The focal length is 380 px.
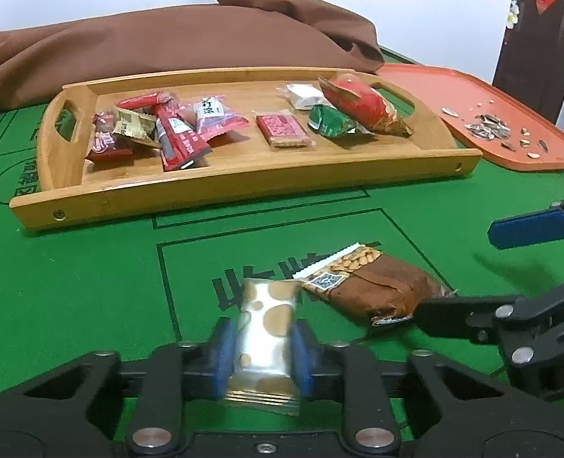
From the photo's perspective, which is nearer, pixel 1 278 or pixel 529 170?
pixel 1 278

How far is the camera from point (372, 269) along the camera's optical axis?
0.667 feet

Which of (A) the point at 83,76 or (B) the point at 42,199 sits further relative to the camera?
(A) the point at 83,76

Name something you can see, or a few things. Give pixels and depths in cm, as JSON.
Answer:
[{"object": "brown peanut packet", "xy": [375, 288], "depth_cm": 18.8}, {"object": "green table felt", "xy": [12, 301], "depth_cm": 16.8}, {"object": "wooden tray", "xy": [247, 179], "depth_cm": 24.4}, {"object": "red bag", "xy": [362, 105], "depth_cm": 32.0}, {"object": "green bag", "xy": [331, 120], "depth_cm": 32.2}]

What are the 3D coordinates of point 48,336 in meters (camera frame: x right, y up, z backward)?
(-0.115, -0.053, -0.157)

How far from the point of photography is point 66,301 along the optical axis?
0.574 feet

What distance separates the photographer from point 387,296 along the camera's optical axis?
7.11 inches

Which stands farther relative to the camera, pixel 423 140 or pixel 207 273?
pixel 423 140

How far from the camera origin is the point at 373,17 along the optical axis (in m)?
1.026

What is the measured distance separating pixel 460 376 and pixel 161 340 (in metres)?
0.133

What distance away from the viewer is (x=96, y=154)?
255 millimetres

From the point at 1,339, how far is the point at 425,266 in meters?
0.246

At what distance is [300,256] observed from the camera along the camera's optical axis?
222mm

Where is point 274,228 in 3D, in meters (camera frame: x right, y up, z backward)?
(-0.005, 0.000, -0.240)

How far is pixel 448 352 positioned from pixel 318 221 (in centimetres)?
11.9

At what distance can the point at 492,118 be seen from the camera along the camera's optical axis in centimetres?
44.6

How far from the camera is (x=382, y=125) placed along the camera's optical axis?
34.4cm

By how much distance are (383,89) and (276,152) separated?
20.6cm
